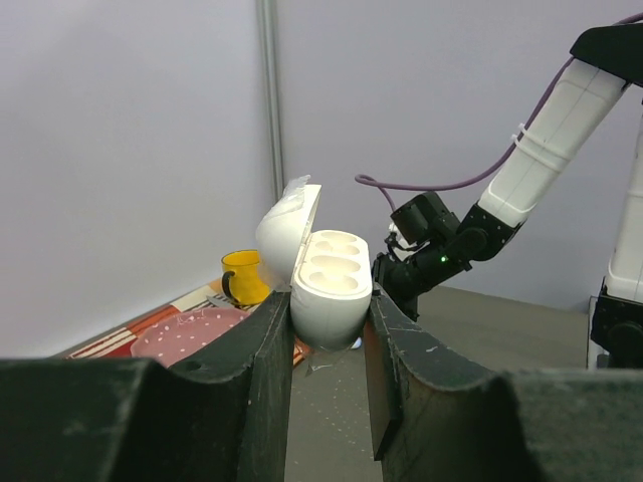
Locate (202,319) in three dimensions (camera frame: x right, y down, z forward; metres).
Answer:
(-0.215, 0.135, 0.680)

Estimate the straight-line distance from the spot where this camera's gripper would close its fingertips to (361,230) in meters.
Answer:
0.808

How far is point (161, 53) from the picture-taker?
734 millimetres

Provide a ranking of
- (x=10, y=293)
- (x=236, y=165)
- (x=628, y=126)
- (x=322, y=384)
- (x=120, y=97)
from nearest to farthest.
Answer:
1. (x=322, y=384)
2. (x=10, y=293)
3. (x=628, y=126)
4. (x=120, y=97)
5. (x=236, y=165)

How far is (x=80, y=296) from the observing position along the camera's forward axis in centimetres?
67.0

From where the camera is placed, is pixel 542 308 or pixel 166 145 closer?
pixel 542 308

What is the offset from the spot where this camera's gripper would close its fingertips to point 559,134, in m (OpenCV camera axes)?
(0.238, -0.130, 0.250)

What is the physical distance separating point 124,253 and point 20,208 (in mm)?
182

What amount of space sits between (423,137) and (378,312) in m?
0.758

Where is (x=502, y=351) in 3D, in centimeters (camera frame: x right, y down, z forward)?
(26.3, 16.5, 58.3)

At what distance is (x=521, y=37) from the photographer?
66.4 cm

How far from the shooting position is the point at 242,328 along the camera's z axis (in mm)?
99

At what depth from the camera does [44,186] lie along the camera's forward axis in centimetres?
60.4

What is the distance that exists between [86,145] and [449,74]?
66.1 centimetres

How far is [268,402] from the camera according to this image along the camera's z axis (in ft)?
0.260

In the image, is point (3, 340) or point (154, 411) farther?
point (3, 340)

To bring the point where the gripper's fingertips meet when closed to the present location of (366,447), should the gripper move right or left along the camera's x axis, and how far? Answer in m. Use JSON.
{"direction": "right", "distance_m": 0.042}

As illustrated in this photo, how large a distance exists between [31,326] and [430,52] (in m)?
0.846

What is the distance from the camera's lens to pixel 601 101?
368 millimetres

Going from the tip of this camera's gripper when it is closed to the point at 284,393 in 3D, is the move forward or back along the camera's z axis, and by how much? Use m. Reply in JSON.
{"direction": "back", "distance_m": 0.045}

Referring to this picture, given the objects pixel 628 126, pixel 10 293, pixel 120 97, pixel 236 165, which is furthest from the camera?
pixel 236 165

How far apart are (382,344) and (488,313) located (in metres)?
0.672

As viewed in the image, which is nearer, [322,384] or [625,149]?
[322,384]

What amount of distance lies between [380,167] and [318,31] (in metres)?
0.335

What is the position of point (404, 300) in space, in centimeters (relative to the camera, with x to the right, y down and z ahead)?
(11.4, 8.7, 57.7)

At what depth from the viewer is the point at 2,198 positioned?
0.560 metres

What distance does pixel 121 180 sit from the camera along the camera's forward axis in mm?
704
